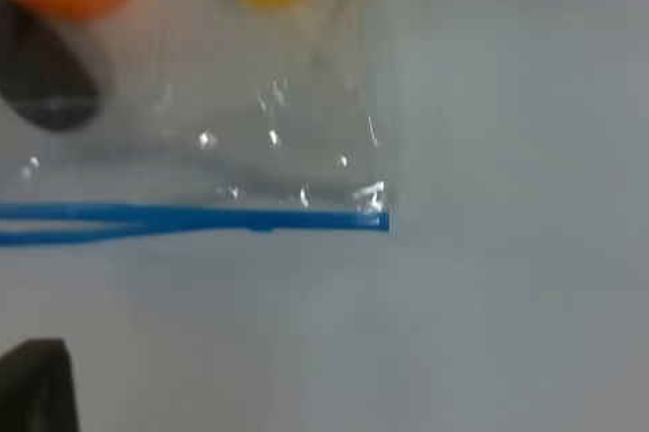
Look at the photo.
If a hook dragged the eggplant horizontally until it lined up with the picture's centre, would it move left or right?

Right.

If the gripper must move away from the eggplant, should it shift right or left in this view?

Right.

